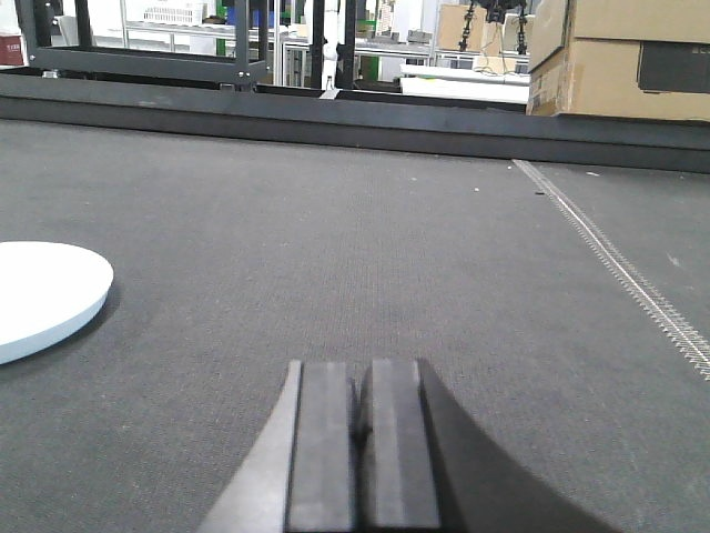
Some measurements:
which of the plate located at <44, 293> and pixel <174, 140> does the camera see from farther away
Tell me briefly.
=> Pixel <174, 140>, by depth.
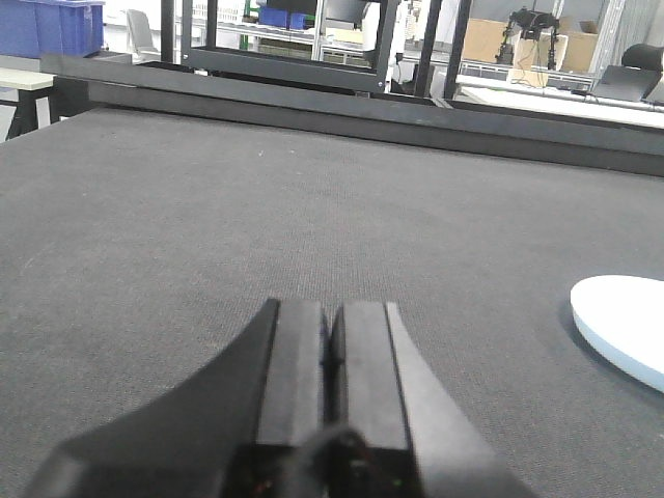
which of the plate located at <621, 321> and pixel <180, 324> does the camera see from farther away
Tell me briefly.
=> The plate located at <621, 321>, by depth.
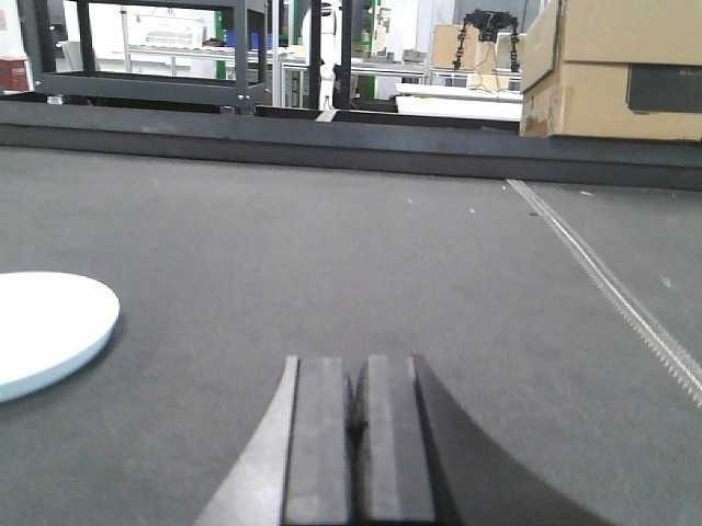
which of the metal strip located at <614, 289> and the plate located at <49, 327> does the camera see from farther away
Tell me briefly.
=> The metal strip, by depth.
